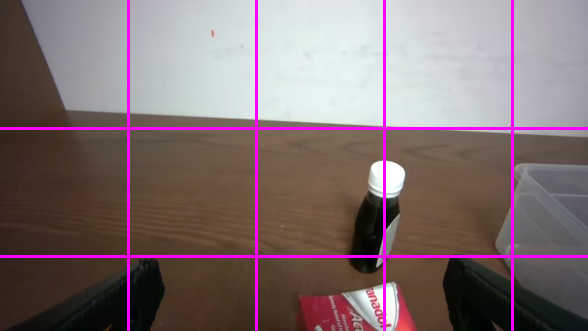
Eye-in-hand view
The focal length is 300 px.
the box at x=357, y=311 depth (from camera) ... 23 cm.
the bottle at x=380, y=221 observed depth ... 27 cm.
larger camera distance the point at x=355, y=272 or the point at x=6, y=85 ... The point at x=6, y=85.
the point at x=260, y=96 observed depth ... 59 cm.
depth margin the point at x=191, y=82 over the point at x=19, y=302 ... 32 cm.
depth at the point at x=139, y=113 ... 64 cm.
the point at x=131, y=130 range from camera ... 58 cm.
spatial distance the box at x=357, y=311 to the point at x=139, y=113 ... 61 cm.
